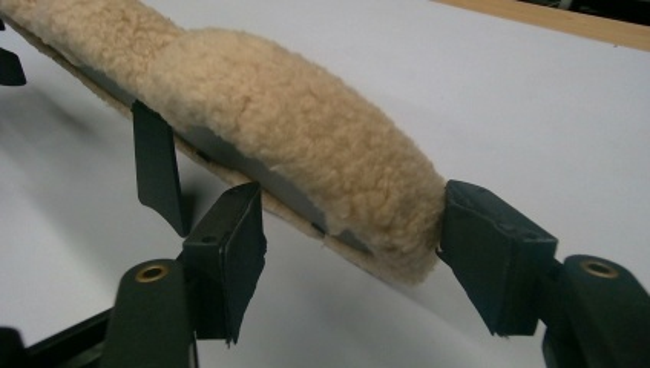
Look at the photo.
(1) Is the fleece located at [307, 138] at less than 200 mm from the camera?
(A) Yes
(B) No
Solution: A
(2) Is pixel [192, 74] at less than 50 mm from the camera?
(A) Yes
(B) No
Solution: B
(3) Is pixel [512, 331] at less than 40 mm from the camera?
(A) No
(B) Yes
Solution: A
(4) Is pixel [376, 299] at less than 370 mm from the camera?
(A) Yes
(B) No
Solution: A
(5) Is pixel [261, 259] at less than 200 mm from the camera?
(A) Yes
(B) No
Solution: A
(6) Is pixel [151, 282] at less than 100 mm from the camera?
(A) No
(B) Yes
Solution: B
